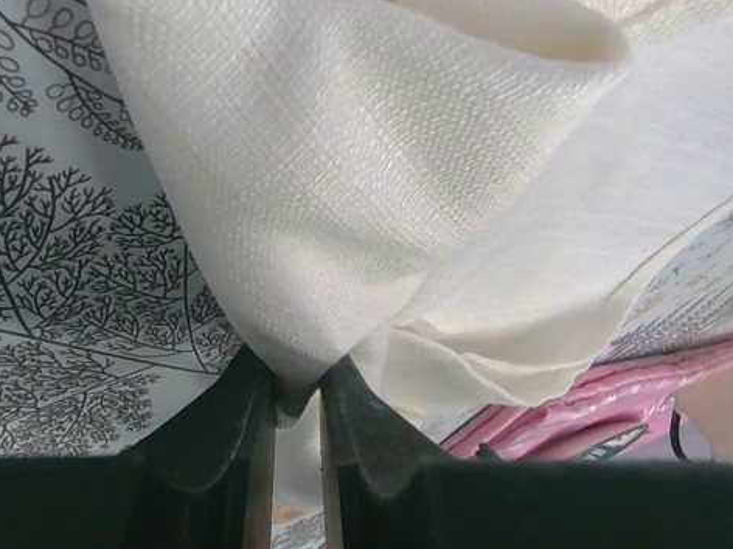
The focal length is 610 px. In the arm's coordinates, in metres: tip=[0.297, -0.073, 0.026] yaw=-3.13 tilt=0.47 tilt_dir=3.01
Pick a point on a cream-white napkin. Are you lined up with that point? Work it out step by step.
Cream-white napkin: pixel (437, 123)
Spot straight below the gripper: (278, 314)
Error right in the picture ≈ 0.021 m
Error up in the picture ≈ 0.069 m
Picture right, in the arm's axes = (cos(yaw), sin(yaw)) = (cos(-3.13), sin(-3.13)) = (-1.000, -0.012)
Picture up, in the arm's axes = (-sin(yaw), cos(yaw)) = (0.012, -1.000)
Move = error right × picture right + error up × picture up = 0.021 × (-1.000, -0.012) + 0.069 × (0.012, -1.000) = (-0.020, -0.069) m
Goal = tip + move = (0.297, -0.073) + (-0.020, -0.069) = (0.277, -0.142) m
Distance to move = √((-0.020)² + (-0.069)²) = 0.072 m
Lined up (within 0.02 m)? 0.072 ≥ 0.02, so no
